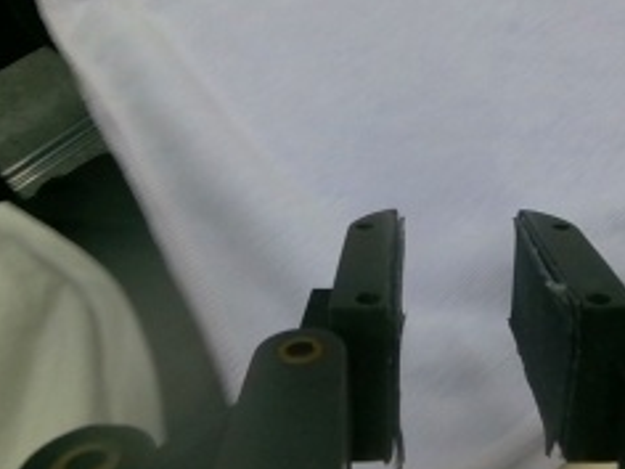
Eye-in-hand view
**Question:** In three-dimensional space, how far apart are the spot at pixel (462,287) and the towel at (536,64)?
**Answer:** 10.0 cm

**Question:** The spot at pixel (33,112) or the towel at (536,64), farther from camera?
**Answer:** The spot at pixel (33,112)

**Question:** Farther one, the spot at pixel (599,226) or the spot at pixel (348,94)?
**Answer:** The spot at pixel (348,94)

**Question:** Given the spot at pixel (395,3) and the spot at pixel (496,388), return the one farther from the camera.
**Answer:** The spot at pixel (395,3)

**Question:** Could you estimate how far the spot at pixel (266,202) is from the camera?
**Answer:** 20.9 cm

**Question:** Tell me the distance from the viewpoint to the spot at pixel (462,287).
**Answer:** 17.8 cm

**Question:** Next, the distance between the spot at pixel (496,388) and the spot at pixel (266,202).
**Answer:** 10.1 cm

